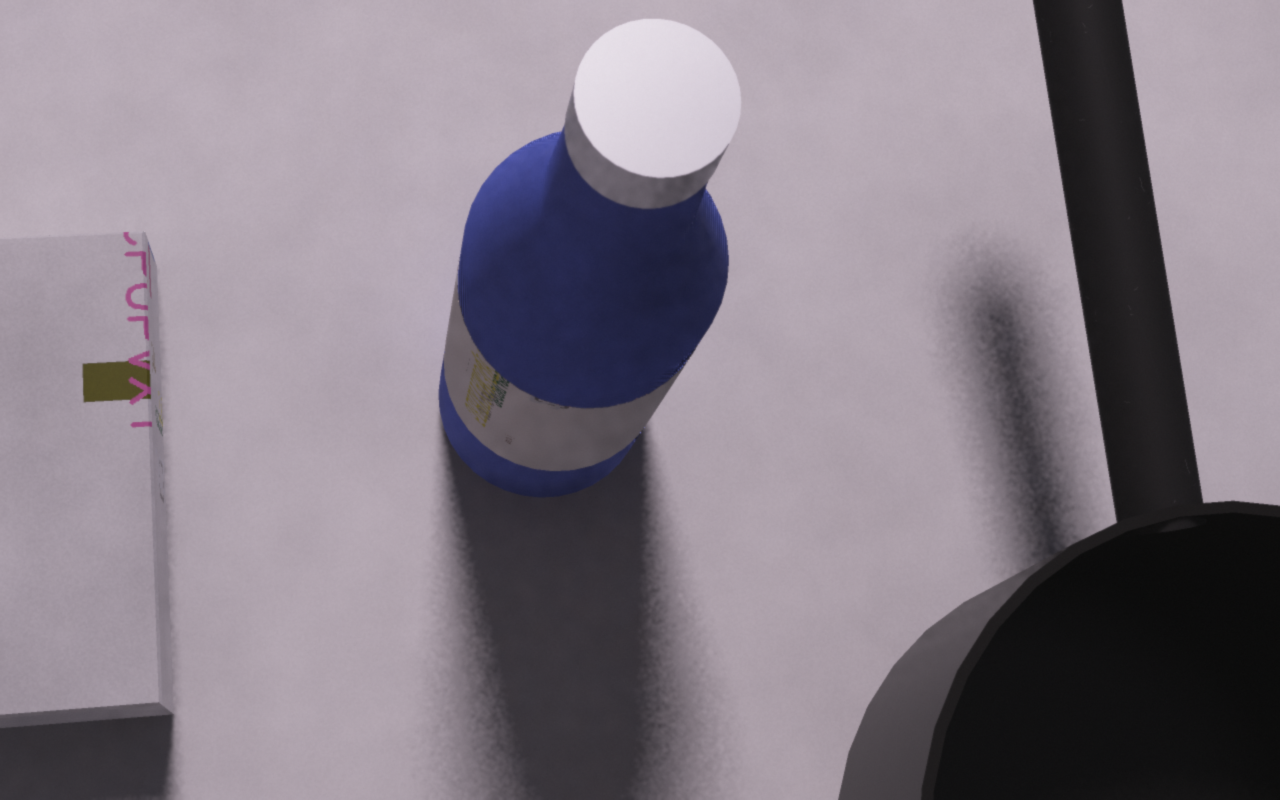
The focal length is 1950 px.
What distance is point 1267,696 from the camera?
1.885 feet

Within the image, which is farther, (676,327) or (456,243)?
(456,243)

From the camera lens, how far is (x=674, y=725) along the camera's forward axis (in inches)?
21.75

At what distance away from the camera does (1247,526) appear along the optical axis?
0.503 m

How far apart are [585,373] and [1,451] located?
17.8 centimetres

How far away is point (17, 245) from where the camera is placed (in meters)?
0.524

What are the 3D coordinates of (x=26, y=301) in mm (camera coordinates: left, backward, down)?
(164, -521, -26)

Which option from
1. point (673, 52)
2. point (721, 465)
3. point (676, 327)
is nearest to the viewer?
point (673, 52)

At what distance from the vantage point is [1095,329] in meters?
0.495

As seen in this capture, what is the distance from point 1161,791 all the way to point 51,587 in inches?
12.40

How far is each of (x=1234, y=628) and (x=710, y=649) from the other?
157mm

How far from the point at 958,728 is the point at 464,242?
0.223 metres

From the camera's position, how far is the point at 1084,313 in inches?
19.68

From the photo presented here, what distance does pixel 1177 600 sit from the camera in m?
0.577

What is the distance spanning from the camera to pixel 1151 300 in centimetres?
48.9

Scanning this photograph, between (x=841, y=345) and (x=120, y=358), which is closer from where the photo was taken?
(x=120, y=358)

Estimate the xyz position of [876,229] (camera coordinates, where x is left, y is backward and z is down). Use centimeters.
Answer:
(-7.2, -59.5, -5.2)

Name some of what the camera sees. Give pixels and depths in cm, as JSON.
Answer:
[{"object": "bottle", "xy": [591, 266], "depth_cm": 39.4}]
